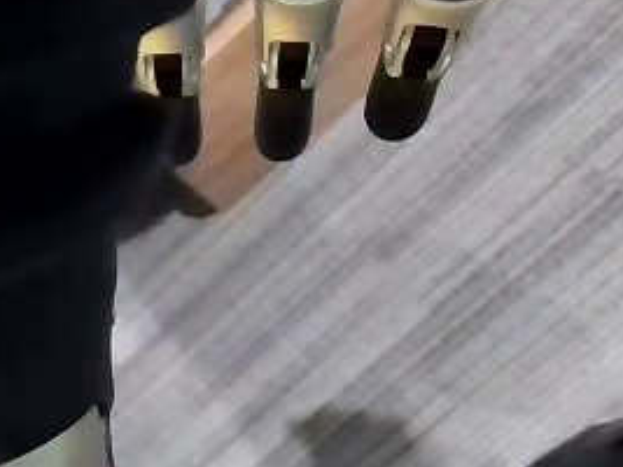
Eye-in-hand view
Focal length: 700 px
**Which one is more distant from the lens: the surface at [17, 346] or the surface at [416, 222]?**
The surface at [416, 222]

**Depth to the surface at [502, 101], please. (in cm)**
68.0 cm

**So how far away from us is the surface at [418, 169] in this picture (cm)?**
68.1 cm

